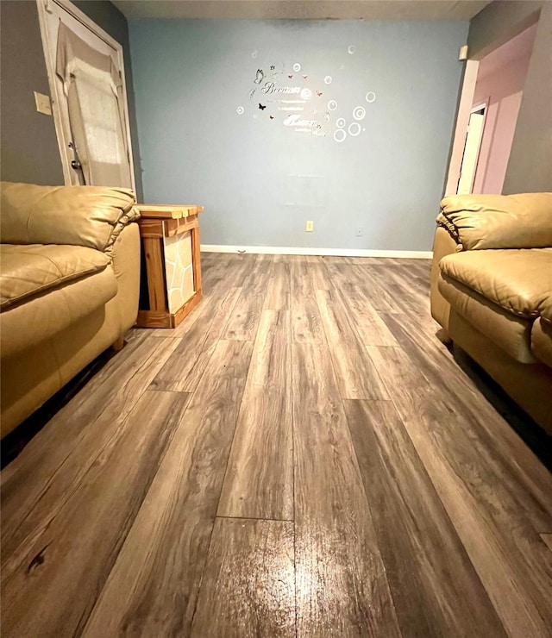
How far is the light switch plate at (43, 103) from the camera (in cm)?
226.6
